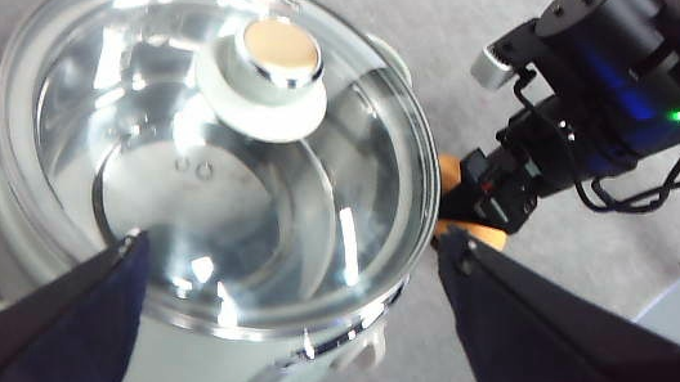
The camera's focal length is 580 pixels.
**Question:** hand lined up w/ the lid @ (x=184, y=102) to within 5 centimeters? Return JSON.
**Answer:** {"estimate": false}

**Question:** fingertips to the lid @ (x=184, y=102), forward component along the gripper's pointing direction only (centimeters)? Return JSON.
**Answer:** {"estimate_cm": 28.4}

